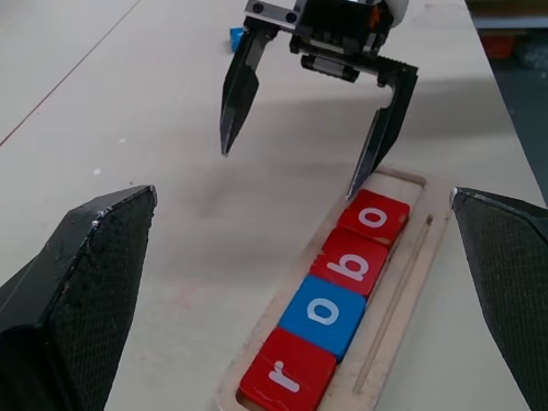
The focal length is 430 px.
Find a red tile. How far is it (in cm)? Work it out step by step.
Position in the image: (288, 378)
Opposite edges: (253, 361), (322, 395)
Span in pixels = √((322 - 253)² + (395 - 361)²) = 77 px
Actual span ≈ 3.1 cm
Distance = focal length × actual span / span in pixels = 430 × 3.1 / 77 = 17.3 cm
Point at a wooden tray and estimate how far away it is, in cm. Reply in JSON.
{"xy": [346, 408], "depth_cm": 16.4}
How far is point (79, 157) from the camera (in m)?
0.30
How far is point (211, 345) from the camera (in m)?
0.19
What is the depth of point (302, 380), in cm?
17.1
